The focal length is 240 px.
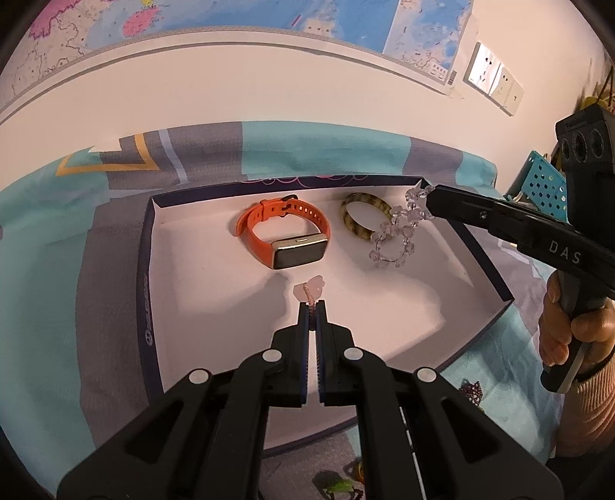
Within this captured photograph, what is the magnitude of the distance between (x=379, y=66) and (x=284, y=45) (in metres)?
0.125

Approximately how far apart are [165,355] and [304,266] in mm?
118

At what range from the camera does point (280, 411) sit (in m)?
0.112

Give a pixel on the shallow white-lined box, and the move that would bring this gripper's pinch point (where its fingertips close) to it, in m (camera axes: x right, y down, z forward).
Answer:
(215,292), offset (-0.063, -0.004, 0.019)

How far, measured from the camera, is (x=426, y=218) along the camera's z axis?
14.5 centimetres

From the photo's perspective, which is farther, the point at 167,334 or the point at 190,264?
the point at 190,264

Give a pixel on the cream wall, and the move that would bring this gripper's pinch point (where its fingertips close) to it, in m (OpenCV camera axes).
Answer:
(269,89), offset (-0.044, -0.210, 0.085)

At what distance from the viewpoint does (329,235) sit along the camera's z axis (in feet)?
0.580

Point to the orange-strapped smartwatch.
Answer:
(286, 239)

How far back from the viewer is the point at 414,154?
1.106 feet

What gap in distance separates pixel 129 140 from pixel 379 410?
29.4cm

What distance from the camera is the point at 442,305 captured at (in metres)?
0.184

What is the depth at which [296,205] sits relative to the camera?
0.204m

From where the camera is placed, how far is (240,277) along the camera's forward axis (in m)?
0.161

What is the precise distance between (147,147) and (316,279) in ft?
0.722

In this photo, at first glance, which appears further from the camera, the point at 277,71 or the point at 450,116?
the point at 450,116

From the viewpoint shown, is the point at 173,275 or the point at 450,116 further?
the point at 450,116

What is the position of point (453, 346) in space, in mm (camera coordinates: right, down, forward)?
(121, 83, 159)

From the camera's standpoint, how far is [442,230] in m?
0.247

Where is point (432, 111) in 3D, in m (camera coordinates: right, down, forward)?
(0.201, -0.222, 0.301)
